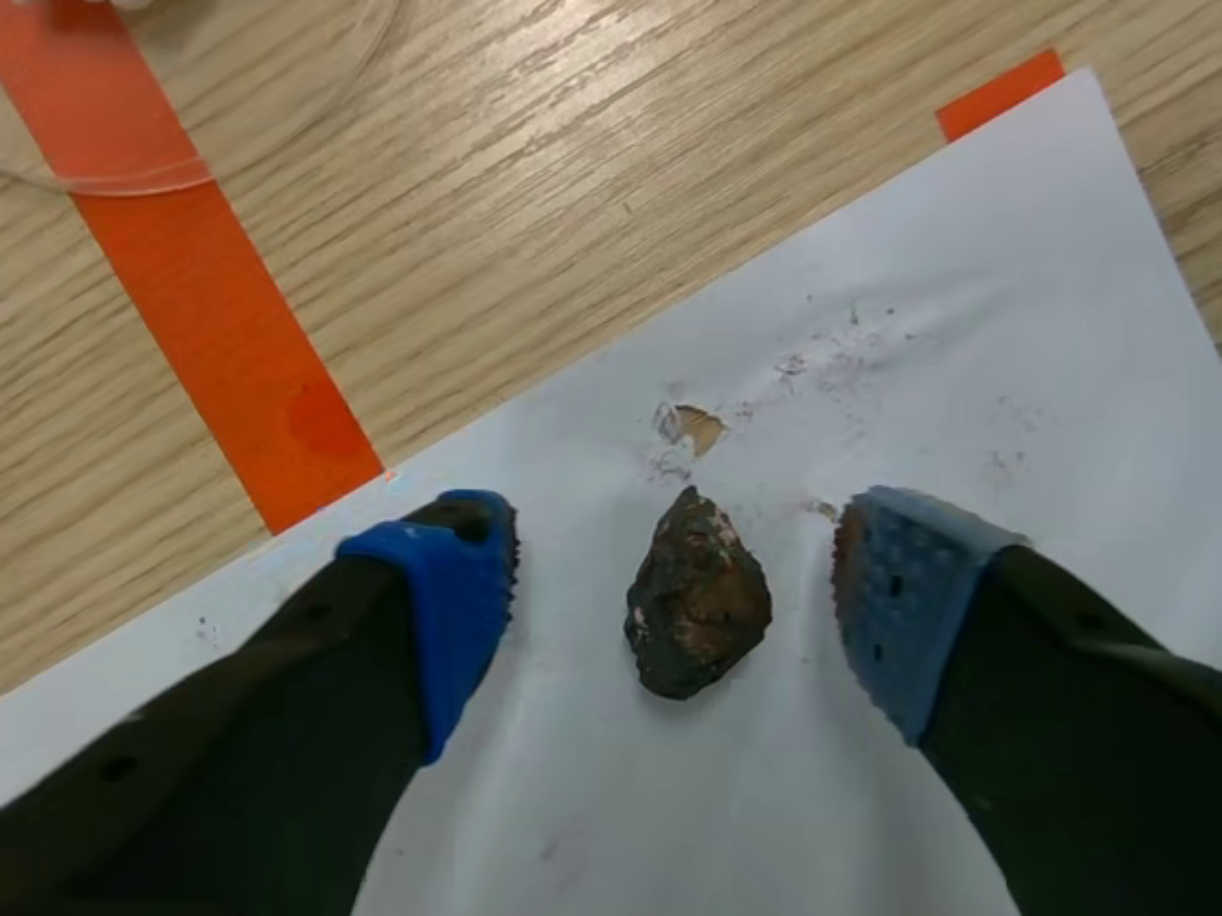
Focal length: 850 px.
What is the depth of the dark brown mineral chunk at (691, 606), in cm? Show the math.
Real span: about 1.8 cm
Opposite edges: (644, 559), (742, 657)
Apparent span = sqrt((742 - 644)^2 + (657 - 559)^2) = 139 px
Depth = focal length * real span / apparent span = 850 * 1.8 / 139 = 11.0 cm
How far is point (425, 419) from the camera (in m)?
0.126
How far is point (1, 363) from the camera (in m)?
0.126
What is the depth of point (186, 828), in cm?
6.9
